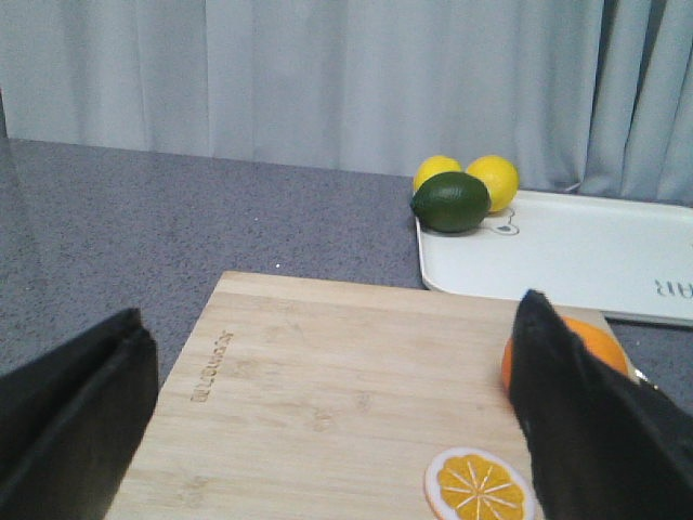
1. From the camera, how far is the spot at (361, 73)?
roughly 70.3 cm
2. What's the 3D distance the spot at (361, 73) to the spot at (370, 46)?
roughly 3.6 cm
3. Looking at this photo, what's the depth of the spot at (127, 439)?
roughly 8.9 cm
4. Tell me which of the spot at (422, 38) and the spot at (305, 312) is more distant from the lens.
the spot at (422, 38)
5. How far is it from the spot at (305, 312) over to the spot at (422, 38)?
roughly 42.4 cm
6. The spot at (549, 104) — depth?
roughly 70.8 cm
7. Range to the spot at (603, 100)?
roughly 69.4 cm
8. Does the spot at (370, 46) fall at a range of less than 35 cm from the camera?
no
